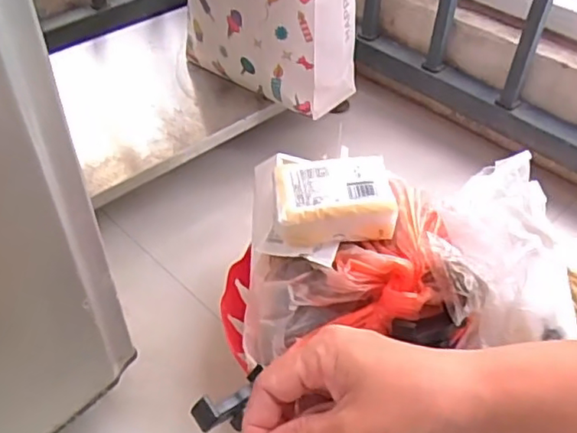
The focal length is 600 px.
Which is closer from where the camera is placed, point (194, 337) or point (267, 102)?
point (194, 337)

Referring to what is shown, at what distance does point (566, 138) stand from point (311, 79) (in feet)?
1.154

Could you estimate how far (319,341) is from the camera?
0.975 ft

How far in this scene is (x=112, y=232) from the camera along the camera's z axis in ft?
2.515

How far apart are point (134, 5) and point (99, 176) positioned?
46.2 cm

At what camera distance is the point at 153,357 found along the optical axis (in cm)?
65.1

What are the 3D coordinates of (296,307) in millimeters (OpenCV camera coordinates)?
(7, 85, 561)

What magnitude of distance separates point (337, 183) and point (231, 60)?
1.140ft

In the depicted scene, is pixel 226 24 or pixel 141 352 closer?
pixel 141 352

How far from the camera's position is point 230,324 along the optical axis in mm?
619

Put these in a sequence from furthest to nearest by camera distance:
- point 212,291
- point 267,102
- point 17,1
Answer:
point 267,102
point 212,291
point 17,1

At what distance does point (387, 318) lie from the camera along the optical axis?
54.4 cm

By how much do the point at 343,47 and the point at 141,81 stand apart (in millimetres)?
486

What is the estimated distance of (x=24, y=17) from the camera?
324 mm

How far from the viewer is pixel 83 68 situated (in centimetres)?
112.9

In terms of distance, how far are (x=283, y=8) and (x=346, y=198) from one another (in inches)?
11.40

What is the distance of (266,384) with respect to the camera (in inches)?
11.90

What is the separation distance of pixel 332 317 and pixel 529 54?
19.98 inches

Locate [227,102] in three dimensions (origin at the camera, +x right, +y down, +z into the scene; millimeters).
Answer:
(-90, -168, 888)

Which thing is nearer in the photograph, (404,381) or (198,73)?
(404,381)

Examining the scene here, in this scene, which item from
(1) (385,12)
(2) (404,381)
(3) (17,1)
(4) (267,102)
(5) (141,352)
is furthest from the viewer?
(1) (385,12)

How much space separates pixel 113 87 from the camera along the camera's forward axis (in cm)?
115.7

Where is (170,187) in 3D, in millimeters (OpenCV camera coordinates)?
(-166, -41, 843)
